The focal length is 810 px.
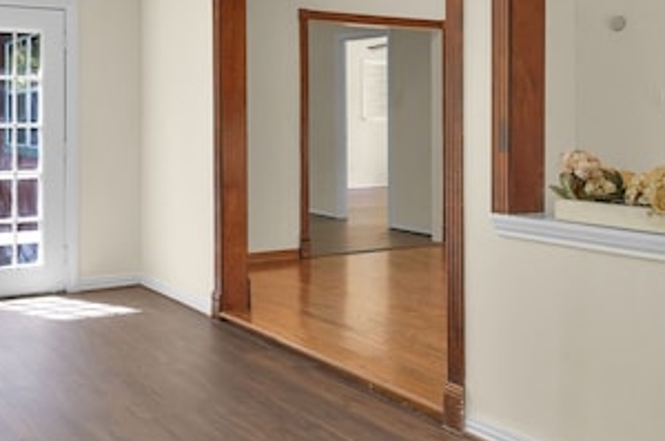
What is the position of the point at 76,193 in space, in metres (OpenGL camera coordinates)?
(-1.83, 0.18, -5.60)

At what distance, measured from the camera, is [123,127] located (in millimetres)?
5778

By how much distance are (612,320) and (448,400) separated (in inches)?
31.7

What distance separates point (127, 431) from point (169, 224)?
2.54m

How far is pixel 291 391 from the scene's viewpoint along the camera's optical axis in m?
3.77

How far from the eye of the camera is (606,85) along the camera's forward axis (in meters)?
6.69

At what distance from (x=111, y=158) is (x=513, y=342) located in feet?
11.6

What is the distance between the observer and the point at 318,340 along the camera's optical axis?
4540 millimetres

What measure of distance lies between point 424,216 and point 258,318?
3955mm

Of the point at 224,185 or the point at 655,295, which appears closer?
the point at 655,295

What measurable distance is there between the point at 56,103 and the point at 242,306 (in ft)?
6.50

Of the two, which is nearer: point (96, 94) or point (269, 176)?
point (96, 94)

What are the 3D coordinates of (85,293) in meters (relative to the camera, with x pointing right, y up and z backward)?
(-1.76, -0.53, -5.63)

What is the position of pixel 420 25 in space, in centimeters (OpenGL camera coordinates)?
(76, 174, -728)

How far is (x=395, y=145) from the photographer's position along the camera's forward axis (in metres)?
8.89

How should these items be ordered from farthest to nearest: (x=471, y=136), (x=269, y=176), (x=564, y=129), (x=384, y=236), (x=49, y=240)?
(x=384, y=236)
(x=269, y=176)
(x=49, y=240)
(x=564, y=129)
(x=471, y=136)

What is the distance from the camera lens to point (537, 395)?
3.12 m

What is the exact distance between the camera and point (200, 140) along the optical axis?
5.13 metres

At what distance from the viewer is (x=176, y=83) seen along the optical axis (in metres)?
5.38

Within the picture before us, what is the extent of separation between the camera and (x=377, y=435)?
130 inches

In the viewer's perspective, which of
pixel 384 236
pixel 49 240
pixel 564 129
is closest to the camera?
pixel 564 129

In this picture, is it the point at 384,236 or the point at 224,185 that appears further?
the point at 384,236

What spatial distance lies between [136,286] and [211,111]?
64.3 inches
